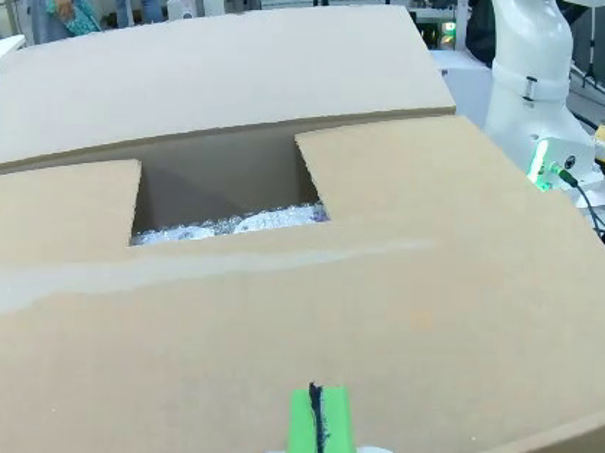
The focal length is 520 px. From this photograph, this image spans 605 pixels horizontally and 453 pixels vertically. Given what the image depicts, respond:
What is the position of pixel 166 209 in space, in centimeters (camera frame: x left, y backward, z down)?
(9.6, -36.4, -1.3)

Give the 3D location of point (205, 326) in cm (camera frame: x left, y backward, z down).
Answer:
(3.7, -19.7, 3.9)

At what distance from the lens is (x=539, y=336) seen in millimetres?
191

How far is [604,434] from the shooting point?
164 millimetres

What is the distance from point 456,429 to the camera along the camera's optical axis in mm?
163

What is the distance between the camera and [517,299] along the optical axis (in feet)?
0.672

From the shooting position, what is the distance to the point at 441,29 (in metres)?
2.314

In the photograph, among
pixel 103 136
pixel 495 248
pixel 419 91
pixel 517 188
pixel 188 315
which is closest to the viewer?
pixel 188 315

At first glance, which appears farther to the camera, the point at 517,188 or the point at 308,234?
the point at 517,188

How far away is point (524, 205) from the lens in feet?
0.825

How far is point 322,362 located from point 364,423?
28 mm

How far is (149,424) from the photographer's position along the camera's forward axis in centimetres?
16.4

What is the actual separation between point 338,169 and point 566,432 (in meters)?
0.197

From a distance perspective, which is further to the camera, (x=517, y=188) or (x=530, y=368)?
(x=517, y=188)

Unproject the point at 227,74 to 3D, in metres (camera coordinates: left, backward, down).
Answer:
(0.052, -0.363, -0.110)

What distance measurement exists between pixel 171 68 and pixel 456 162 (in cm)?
21.0

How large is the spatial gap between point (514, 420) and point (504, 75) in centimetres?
59.8

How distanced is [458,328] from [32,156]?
0.286 m

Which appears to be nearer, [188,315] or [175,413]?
[175,413]

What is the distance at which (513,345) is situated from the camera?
0.622 ft

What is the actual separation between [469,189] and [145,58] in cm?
24.9

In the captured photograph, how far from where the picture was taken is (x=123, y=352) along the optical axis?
184 millimetres

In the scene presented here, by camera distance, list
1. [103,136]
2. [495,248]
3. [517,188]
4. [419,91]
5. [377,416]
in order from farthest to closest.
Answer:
[419,91] → [103,136] → [517,188] → [495,248] → [377,416]
